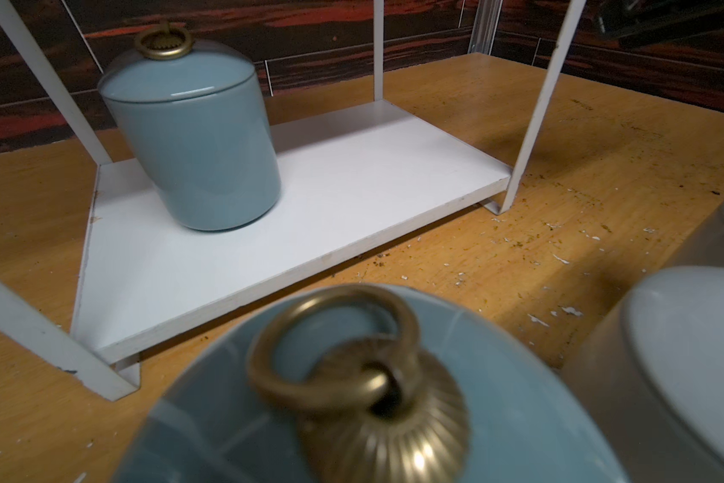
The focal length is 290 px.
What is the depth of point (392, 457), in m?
0.040
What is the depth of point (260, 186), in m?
0.176
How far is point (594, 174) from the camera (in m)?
0.290
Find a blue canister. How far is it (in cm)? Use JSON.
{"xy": [179, 88], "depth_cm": 12.8}
